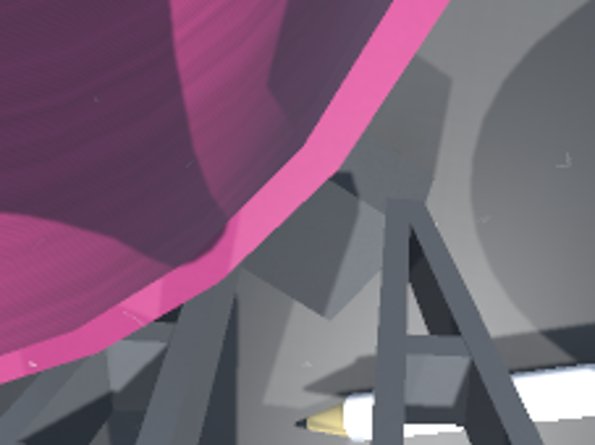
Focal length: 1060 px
> Looking at this photo, what's the depth of the block seen at (339, 229)? (Unit: cm) Round it. Say it as you would aloud.
Seventeen centimetres.
> From the camera's viewpoint, is point (412, 304) closer in than point (491, 160)? Answer yes or no.
No.
> Checking: how far is point (9, 142) from my camera right now? (Unit: cm) Round it. Say it as you would aloud.
Thirteen centimetres.
> Next, the distance between point (562, 291) and the block seen at (339, 229). (Unit: cm) Round it. Say it as you would aloud.
Four centimetres.
> depth of point (562, 291)
(Unit: cm) Round it. Say it as you would aloud.
Nineteen centimetres.
